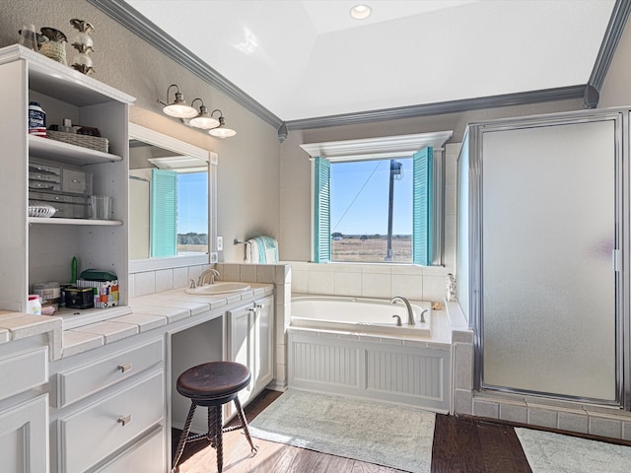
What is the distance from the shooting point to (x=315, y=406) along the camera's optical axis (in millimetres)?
2465

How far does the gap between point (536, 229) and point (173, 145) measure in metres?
2.53

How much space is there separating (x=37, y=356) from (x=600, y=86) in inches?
160

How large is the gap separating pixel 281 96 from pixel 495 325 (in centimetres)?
280

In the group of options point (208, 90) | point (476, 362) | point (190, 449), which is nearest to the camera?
point (190, 449)

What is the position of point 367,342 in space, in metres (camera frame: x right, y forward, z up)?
(0.38, 2.52, -0.77)

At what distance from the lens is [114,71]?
6.58 ft

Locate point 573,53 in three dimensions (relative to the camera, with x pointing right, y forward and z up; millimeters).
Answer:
(2088, 2797, 1481)

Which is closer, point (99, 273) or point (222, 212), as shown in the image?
point (99, 273)

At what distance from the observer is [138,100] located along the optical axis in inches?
85.4

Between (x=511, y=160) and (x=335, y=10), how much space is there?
5.66 feet

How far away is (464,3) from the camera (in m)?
2.60

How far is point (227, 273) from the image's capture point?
2830mm

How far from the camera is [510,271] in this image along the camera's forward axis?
91.0 inches

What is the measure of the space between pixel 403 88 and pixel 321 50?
85 cm

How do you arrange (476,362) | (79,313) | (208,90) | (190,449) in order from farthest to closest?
1. (208,90)
2. (476,362)
3. (190,449)
4. (79,313)

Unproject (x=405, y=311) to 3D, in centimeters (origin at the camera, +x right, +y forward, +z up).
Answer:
(86, 329, -72)

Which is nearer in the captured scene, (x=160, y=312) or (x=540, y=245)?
(x=160, y=312)

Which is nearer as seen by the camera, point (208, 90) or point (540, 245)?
point (540, 245)

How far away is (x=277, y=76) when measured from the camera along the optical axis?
3199mm

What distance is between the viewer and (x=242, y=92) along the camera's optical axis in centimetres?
312

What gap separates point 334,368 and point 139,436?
4.73ft

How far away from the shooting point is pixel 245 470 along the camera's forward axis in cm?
181
